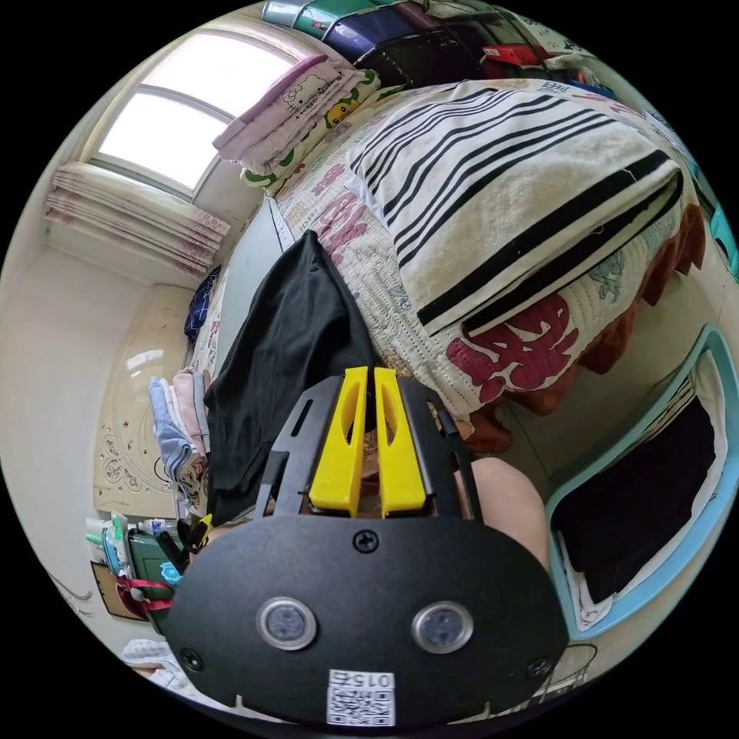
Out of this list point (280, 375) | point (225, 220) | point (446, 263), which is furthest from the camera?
point (225, 220)

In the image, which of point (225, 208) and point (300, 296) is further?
point (225, 208)

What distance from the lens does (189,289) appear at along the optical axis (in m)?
1.793

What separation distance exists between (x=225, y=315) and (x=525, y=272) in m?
1.004

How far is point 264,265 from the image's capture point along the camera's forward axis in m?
0.595

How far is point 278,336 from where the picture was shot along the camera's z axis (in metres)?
0.365

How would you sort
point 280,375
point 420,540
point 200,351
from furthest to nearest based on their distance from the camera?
point 200,351, point 280,375, point 420,540

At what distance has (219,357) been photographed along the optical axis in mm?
698

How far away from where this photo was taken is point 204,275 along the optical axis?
5.665 feet

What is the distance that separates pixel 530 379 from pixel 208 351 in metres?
1.286

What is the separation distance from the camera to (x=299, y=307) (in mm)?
353

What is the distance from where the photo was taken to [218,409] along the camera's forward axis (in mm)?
500

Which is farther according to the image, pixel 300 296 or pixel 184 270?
pixel 184 270

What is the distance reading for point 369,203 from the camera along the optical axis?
30.5 cm

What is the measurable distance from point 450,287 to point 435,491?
165 millimetres

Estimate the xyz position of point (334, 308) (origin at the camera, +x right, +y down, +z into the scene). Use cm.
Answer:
(-4.5, -9.1, 28.0)

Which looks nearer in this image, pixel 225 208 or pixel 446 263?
pixel 446 263

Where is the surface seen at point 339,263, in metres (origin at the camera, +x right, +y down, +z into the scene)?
(-0.052, -0.206, 0.367)

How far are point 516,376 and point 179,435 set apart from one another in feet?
2.896

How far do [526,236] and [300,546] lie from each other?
0.208m

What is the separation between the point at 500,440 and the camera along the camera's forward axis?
0.327 meters

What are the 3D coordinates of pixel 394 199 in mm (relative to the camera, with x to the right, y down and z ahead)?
(33, -220, 219)

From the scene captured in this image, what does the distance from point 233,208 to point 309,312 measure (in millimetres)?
2115
